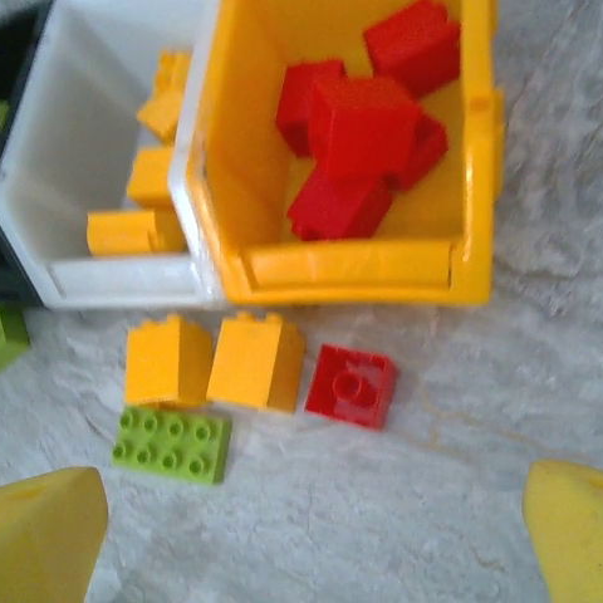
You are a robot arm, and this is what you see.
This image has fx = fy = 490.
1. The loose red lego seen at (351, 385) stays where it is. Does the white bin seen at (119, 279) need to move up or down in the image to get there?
down
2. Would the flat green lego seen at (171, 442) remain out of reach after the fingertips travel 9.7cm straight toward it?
Yes
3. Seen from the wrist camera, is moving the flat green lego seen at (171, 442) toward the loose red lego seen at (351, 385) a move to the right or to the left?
right
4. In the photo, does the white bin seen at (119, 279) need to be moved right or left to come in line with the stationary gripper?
right
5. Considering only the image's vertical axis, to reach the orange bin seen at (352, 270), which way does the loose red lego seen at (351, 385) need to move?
up
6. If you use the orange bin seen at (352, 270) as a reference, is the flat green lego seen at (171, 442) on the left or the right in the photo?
left
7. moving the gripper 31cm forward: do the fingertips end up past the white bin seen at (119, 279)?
Yes
